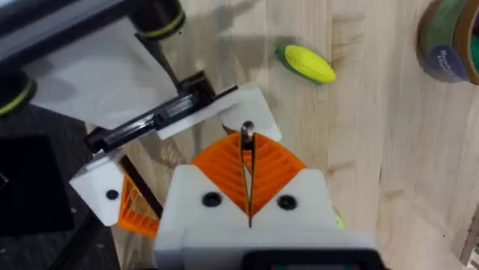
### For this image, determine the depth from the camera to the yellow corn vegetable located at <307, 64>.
~0.36 meters

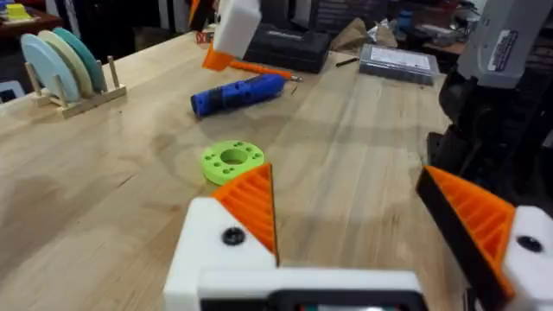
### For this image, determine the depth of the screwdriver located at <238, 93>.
~0.58 meters

